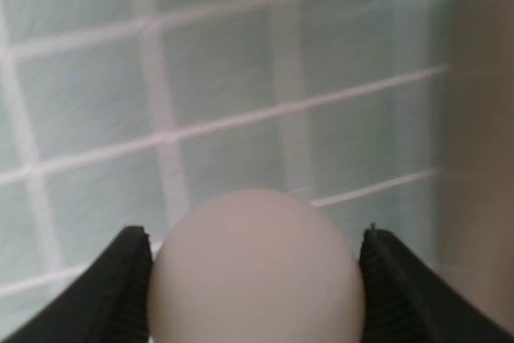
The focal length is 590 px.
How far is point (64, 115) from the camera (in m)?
0.22
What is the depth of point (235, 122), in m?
0.23
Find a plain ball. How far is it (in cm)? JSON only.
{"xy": [257, 285], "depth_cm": 10.1}
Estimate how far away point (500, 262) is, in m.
0.26
